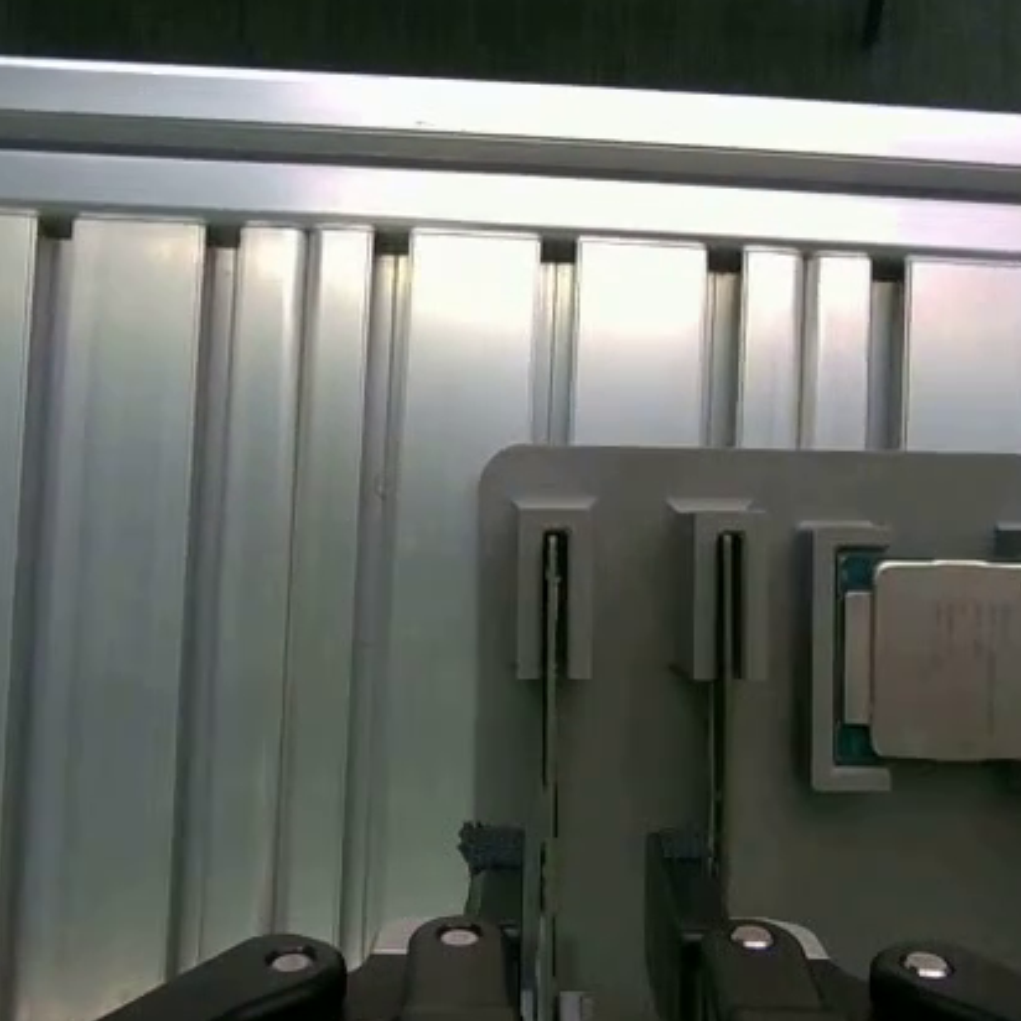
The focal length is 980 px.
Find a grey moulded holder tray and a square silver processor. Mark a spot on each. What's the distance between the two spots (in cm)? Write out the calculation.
Grey moulded holder tray: at (1012, 816), depth ≈ 22.2 cm
Square silver processor: at (955, 623), depth ≈ 21.1 cm
Difference across the image ≈ 5.0 cm
Depth difference = 22.2 - 21.1 = 1.1 cm
Distance = √(difference across the image² + depth difference²) = √(5.0² + 1.1²) = 5.1 cm
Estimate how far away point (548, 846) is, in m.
0.214
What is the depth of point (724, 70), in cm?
110.9
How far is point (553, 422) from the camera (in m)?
0.233
